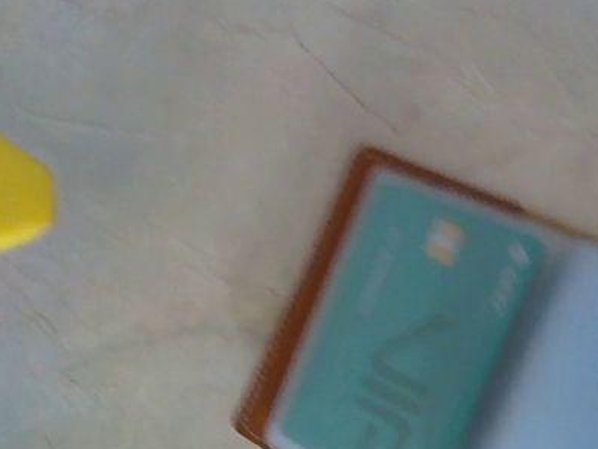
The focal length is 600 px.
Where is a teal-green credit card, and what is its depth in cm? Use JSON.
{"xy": [435, 271], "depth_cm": 17.1}
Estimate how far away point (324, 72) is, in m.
0.206
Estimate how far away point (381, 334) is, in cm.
17.7
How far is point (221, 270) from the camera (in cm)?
22.0
